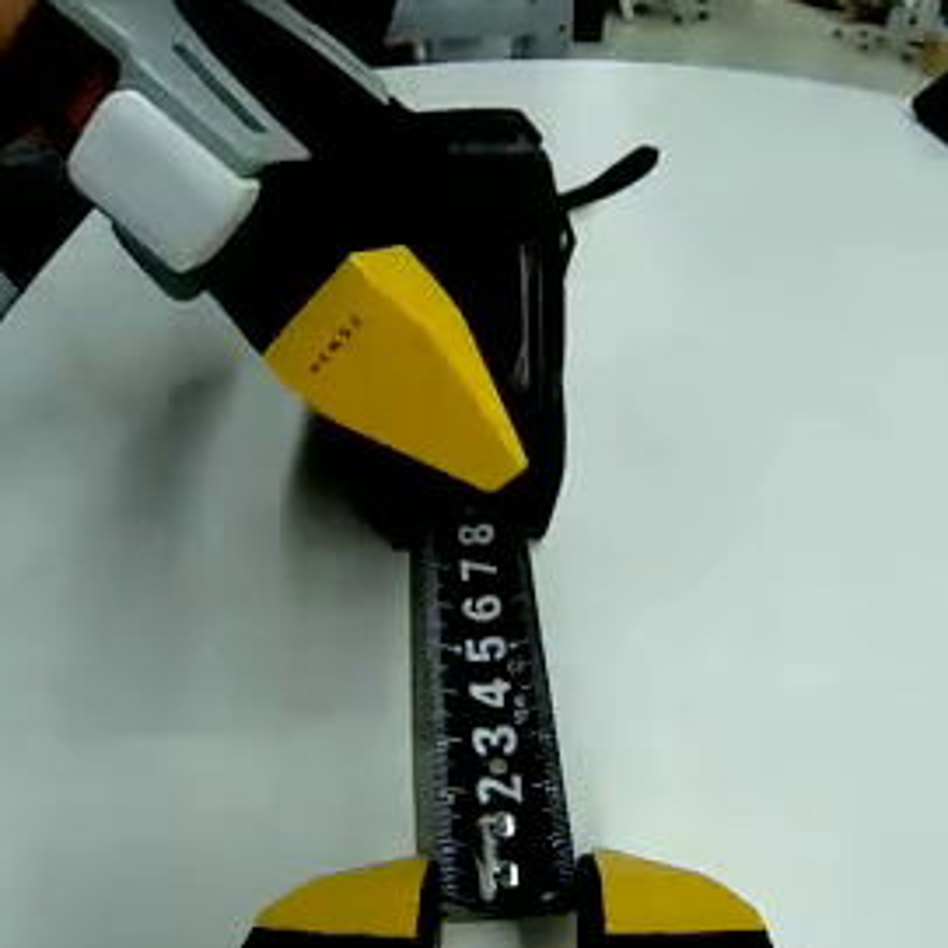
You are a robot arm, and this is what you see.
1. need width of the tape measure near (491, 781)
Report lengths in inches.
1.0 in
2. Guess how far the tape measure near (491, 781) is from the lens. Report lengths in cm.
11.8 cm
